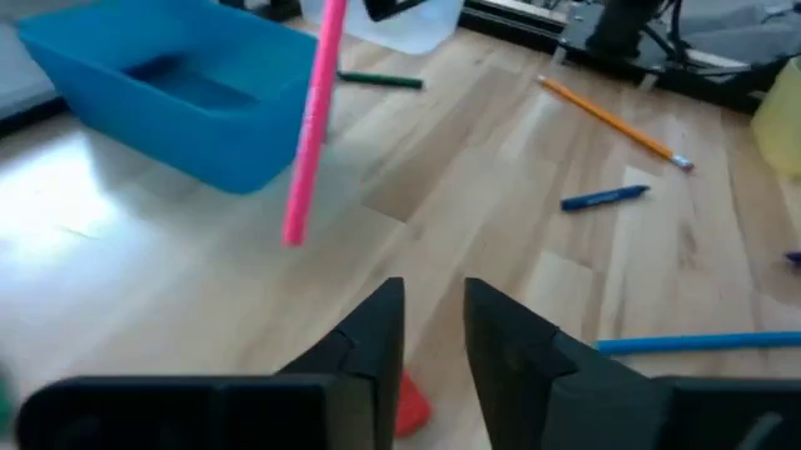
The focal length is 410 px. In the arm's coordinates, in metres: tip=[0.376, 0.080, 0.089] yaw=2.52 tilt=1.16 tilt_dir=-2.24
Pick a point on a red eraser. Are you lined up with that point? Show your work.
Red eraser: pixel (411, 403)
Spot straight below the gripper: (400, 439)
Error right in the picture ≈ 0.003 m
Error up in the picture ≈ 0.015 m
Picture right, in the arm's axes = (cos(yaw), sin(yaw)) = (cos(2.52), sin(2.52)) = (-0.813, 0.582)
Picture up, in the arm's axes = (-sin(yaw), cos(yaw)) = (-0.582, -0.813)
Move = error right * picture right + error up * picture up = 0.003 * (-0.813, 0.582) + 0.015 * (-0.582, -0.813) = (-0.011, -0.010) m
New position = tip + move = (0.376, 0.080) + (-0.011, -0.010) = (0.365, 0.070) m
Distance to move = sqrt((-0.011)^2 + (-0.010)^2) = 0.015 m
Lined up (within 0.02 m)? 0.015 < 0.02, so yes
